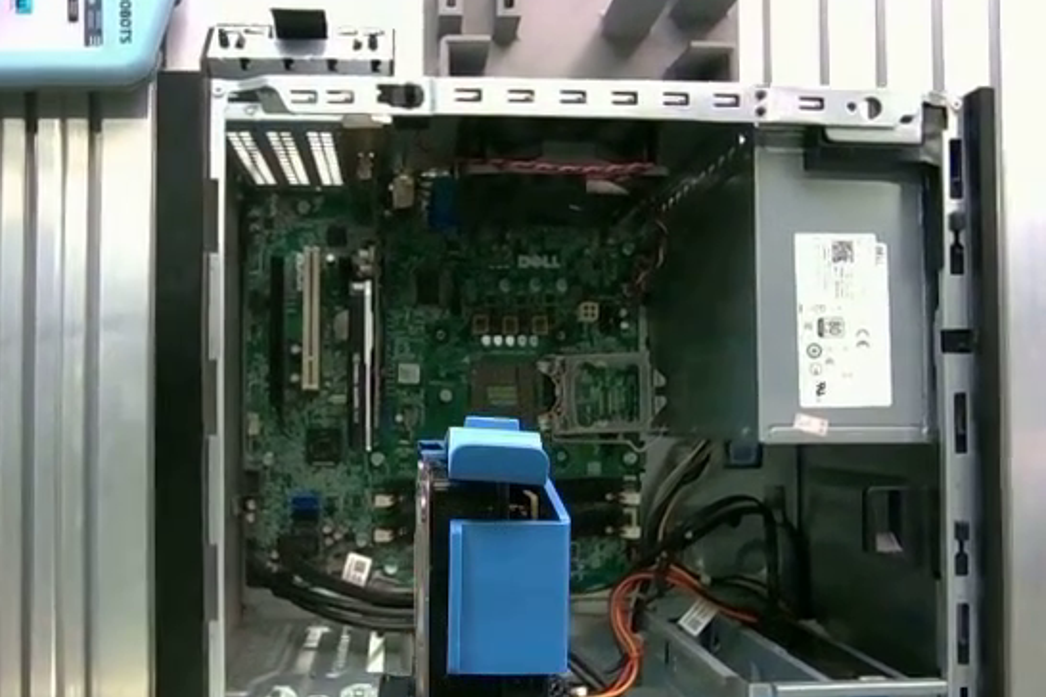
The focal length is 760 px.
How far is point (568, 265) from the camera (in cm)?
47.3
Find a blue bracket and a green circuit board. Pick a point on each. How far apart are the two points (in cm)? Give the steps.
Blue bracket: at (506, 617), depth: about 12.7 cm
Green circuit board: at (523, 343), depth: about 46.4 cm
Offset in the image plane: about 8.5 cm
Depth offset = 46.4 - 12.7 = 33.7 cm
Straight-line distance = sqrt(offset in the image plane^2 + depth offset^2) = sqrt(8.5^2 + 33.7^2) = 34.8 cm
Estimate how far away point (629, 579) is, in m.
0.44
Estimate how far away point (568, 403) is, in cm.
46.7
